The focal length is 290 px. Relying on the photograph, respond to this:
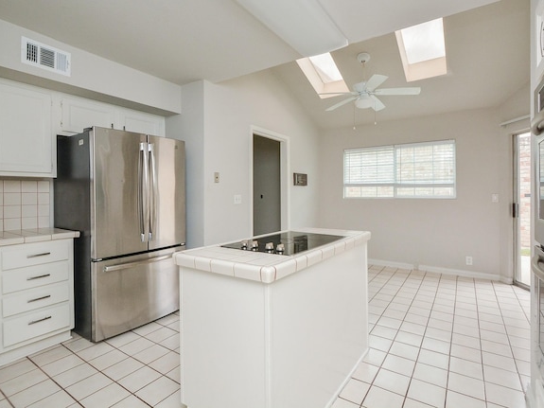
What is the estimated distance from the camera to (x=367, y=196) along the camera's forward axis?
5029mm

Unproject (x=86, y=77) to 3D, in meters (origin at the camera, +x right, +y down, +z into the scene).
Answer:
(-1.65, -1.13, 2.63)

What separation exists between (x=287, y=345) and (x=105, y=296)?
191 centimetres

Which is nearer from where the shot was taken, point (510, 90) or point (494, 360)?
point (494, 360)

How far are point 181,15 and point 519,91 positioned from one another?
3984 mm

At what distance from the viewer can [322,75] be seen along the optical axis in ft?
14.7

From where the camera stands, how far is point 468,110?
4052 mm

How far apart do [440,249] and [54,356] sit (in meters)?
4.81

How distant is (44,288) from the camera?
7.87 feet

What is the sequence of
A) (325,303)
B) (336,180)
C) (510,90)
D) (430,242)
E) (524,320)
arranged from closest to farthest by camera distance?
1. (325,303)
2. (524,320)
3. (510,90)
4. (430,242)
5. (336,180)

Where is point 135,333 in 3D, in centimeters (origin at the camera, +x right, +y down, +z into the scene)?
(-124, 118, 267)

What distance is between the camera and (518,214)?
365cm

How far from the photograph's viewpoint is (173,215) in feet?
9.94

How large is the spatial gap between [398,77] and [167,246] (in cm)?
355

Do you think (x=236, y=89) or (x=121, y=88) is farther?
(x=236, y=89)

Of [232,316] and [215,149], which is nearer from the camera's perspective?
[232,316]

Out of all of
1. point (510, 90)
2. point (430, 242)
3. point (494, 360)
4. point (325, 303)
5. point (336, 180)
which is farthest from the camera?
point (336, 180)

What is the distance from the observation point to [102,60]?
2.75m

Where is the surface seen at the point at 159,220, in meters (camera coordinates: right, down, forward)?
(-1.12, 0.16, 2.90)

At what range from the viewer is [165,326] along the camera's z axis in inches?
111

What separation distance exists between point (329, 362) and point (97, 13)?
2.85 m

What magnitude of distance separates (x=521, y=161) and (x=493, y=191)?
51 centimetres

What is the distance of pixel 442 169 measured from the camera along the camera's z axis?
4320mm
